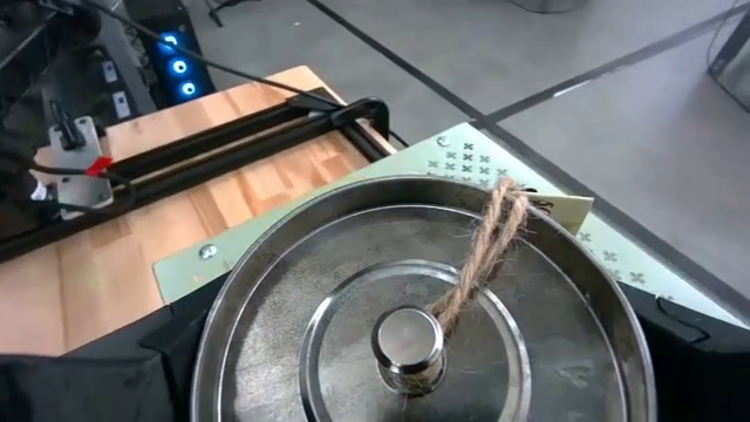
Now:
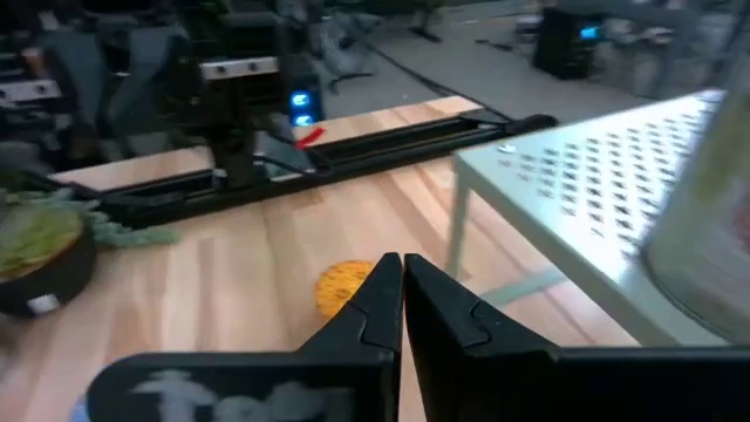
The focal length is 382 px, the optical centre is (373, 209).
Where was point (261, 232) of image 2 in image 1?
[53, 284]
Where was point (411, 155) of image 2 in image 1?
[231, 161]
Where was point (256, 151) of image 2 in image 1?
[31, 193]
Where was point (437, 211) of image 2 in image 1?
hidden
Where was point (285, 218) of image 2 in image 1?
[84, 259]
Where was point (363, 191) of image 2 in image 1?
[176, 213]
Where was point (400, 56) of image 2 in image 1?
out of view
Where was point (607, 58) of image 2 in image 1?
out of view
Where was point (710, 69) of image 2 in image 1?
out of view
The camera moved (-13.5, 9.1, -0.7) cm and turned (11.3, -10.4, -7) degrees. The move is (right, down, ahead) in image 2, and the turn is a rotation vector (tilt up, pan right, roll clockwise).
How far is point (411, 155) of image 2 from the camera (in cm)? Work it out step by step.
Match in image 1: (231, 161)
Lens distortion: small
Without the rotation = (231, 161) rotated by (-11.3, 10.4, 7) degrees = (309, 225)
Shift in x = 309 - 411 = -102 px
Pixels from centre = 309 - 373 = -64 px
Depth = (focal length · move right - pixels from centre · move ahead) / shift = (382 · (-13.5) - (-64) · (-0.7)) / (-102) = (-5157 - 44.8) / (-102) = -5201.8 / (-102) = 51.0 cm
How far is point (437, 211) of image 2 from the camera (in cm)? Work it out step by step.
Match in image 1: hidden, so can't triangulate
Depth by eye ≈ 42.5 cm
